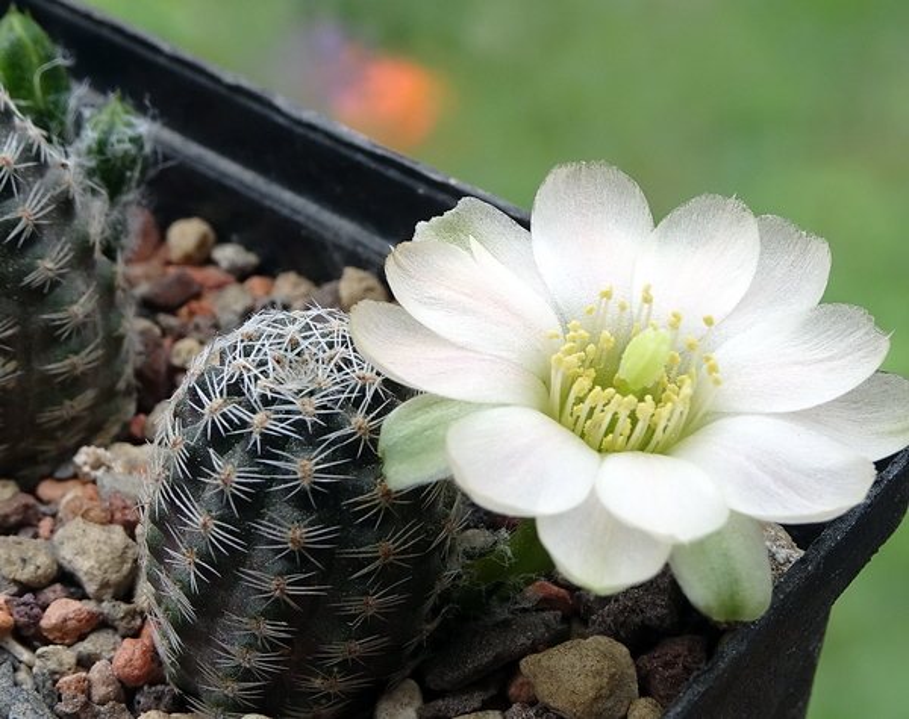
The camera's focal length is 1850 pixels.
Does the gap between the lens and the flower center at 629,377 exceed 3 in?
Yes
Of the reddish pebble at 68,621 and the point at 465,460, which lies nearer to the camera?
The point at 465,460
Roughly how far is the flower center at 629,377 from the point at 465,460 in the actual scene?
0.6 in
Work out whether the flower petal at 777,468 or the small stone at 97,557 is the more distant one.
The small stone
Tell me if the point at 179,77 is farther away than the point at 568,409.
Yes
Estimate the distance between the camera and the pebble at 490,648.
5.1 in
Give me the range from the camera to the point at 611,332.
4.9 in
